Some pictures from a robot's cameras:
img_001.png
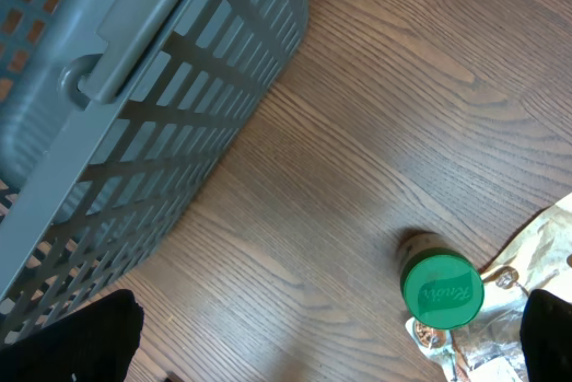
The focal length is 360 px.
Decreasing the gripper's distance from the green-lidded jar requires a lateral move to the right.
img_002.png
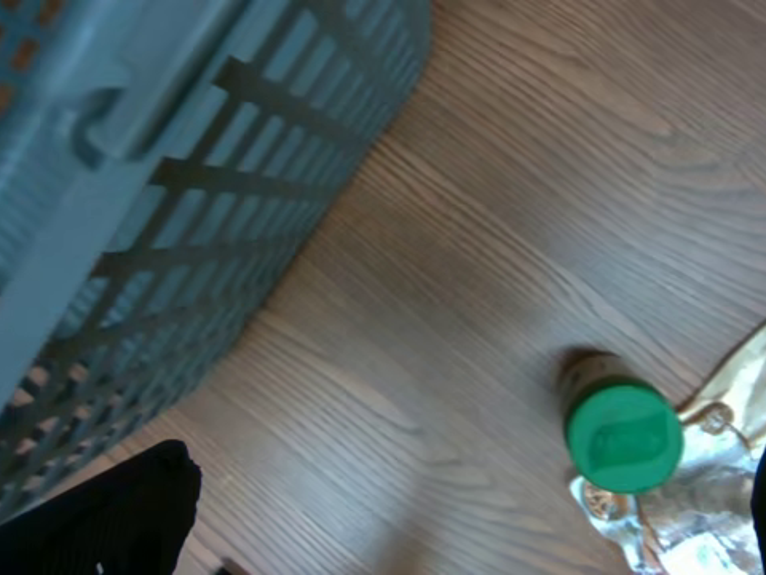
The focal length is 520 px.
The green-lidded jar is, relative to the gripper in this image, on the right.
